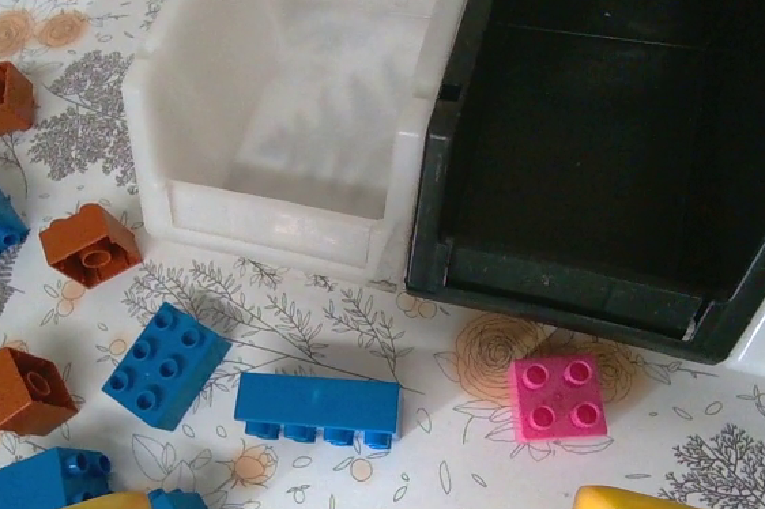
Could you estimate how far the empty white tray at [189, 192] is from the camera, in millimeters? 226
Could you estimate how far the pink brick at [557, 396] is from the camera, in millimeters? 204
Could you estimate how far the long blue brick at [319, 406] is from the camera, in millimeters? 204
Could you estimate how far the empty black tray at [462, 281] is from the camera, in millimeters? 208
Can you estimate how wide the pink brick at [557, 396] actually is, in millimeters? 34
